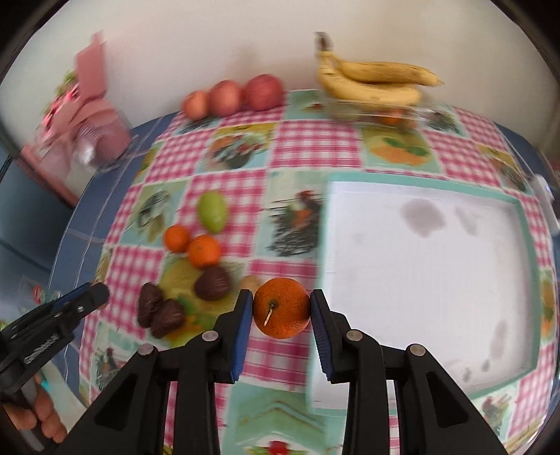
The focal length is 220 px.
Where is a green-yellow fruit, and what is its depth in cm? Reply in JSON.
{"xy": [212, 209], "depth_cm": 23.2}
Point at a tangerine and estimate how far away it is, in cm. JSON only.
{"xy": [280, 302], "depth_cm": 11.8}
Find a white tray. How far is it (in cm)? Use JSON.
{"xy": [430, 263], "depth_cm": 18.2}
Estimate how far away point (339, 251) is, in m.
0.21
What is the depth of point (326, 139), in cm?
28.0
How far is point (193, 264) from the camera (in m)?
0.21
